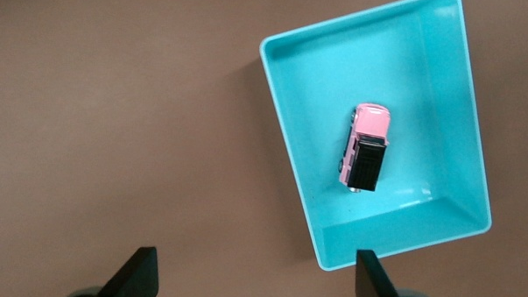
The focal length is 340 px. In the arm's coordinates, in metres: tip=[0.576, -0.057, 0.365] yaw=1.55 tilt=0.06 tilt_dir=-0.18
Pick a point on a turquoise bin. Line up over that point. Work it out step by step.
Turquoise bin: pixel (455, 89)
Going straight down, the gripper lands at: (275, 131)
Error right in the picture ~ 0.236 m
Error up in the picture ~ 0.064 m
Picture right, in the arm's axes = (cos(yaw), sin(yaw)) = (cos(1.55), sin(1.55)) = (0.021, 1.000)
Picture up, in the arm's axes = (-sin(yaw), cos(yaw)) = (-1.000, 0.021)
Move = error right * picture right + error up * picture up = 0.236 * (0.021, 1.000) + 0.064 * (-1.000, 0.021) = (-0.059, 0.237) m
New position = tip + move = (0.576, -0.057) + (-0.059, 0.237) = (0.517, 0.180) m
Length of the move = sqrt((-0.059)**2 + 0.237**2) = 0.244 m
Lined up before the move (within 0.02 m)? 0.244 >= 0.02, so no
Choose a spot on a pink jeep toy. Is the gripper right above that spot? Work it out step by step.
Pink jeep toy: pixel (365, 148)
Going straight down, the gripper lands at: (275, 131)
Error right in the picture ~ 0.125 m
Error up in the picture ~ -0.016 m
Picture right, in the arm's axes = (cos(yaw), sin(yaw)) = (cos(1.55), sin(1.55)) = (0.021, 1.000)
Picture up, in the arm's axes = (-sin(yaw), cos(yaw)) = (-1.000, 0.021)
Move = error right * picture right + error up * picture up = 0.125 * (0.021, 1.000) + (-0.016) * (-1.000, 0.021) = (0.019, 0.125) m
New position = tip + move = (0.576, -0.057) + (0.019, 0.125) = (0.595, 0.068) m
Length of the move = sqrt(0.019**2 + 0.125**2) = 0.126 m
Lined up (within 0.02 m)? 0.126 >= 0.02, so no
